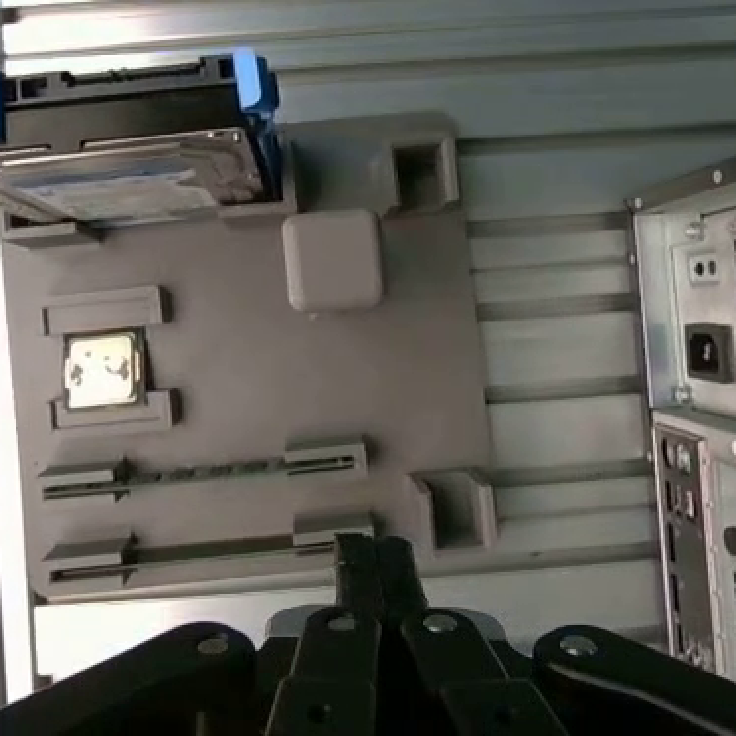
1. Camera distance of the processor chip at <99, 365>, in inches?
~14.0 in
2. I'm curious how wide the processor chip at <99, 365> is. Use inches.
~1.4 in
